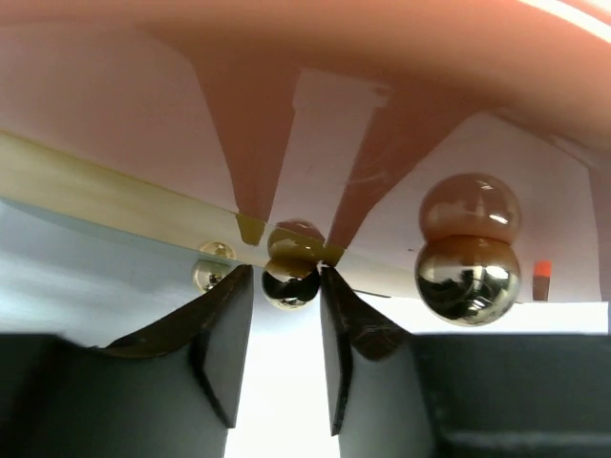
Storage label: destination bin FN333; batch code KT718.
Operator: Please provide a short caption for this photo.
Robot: Dark gripper fingers at a shiny round knob
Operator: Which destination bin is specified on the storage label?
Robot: Bin FN333
Operator: How much distance separates the camera from pixel (x=44, y=68)? Measure in centimetres. Return JSON.
Robot: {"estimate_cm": 7.1}
Operator: is the larger brass knob at (x=468, y=276) closer than 7 cm to the camera
Return JSON.
Robot: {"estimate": false}
Operator: How far is pixel (x=428, y=239) from me, looking through this camera? Measure in centimetres. Return JSON.
Robot: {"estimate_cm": 10.3}
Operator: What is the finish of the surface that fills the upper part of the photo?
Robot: The surface is glossy and reflects the objects near it.
Operator: At what distance from the camera does the small brass knob at (x=290, y=288) appear? Measure in centimetres. Return JSON.
Robot: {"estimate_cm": 14.5}
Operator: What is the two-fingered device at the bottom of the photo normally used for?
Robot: It is normally used for grasping and holding objects.
